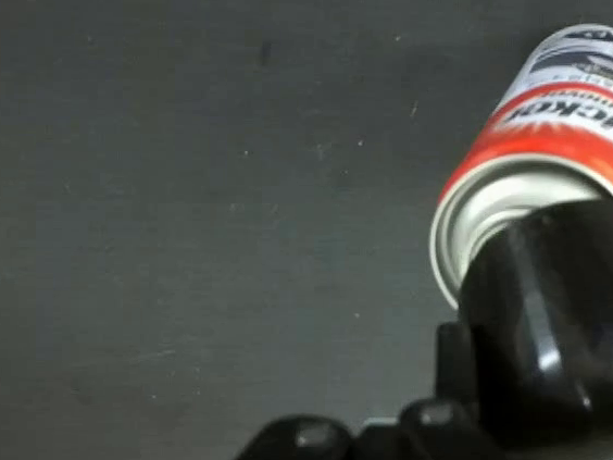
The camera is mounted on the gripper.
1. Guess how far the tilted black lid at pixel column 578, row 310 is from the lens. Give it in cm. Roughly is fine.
14
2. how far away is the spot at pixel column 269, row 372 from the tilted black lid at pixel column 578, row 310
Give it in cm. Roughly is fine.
30
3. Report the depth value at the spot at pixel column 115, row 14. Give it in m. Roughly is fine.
0.37
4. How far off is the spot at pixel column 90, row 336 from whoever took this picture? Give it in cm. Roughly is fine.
47
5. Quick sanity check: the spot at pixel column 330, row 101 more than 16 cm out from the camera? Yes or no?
yes
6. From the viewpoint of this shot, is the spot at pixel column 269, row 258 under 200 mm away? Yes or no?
no
